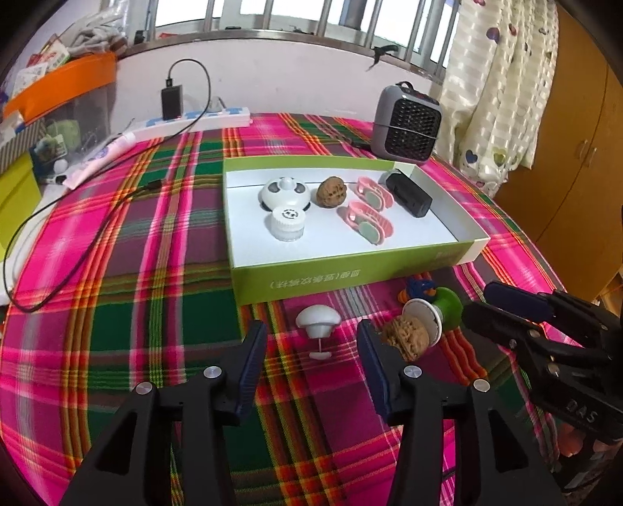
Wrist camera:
Is the walnut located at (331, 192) too wide for gripper fingers that max out at 5 centimetres?
no
Does the white cap located at (286, 220) measure narrower than 1 centimetre?
no
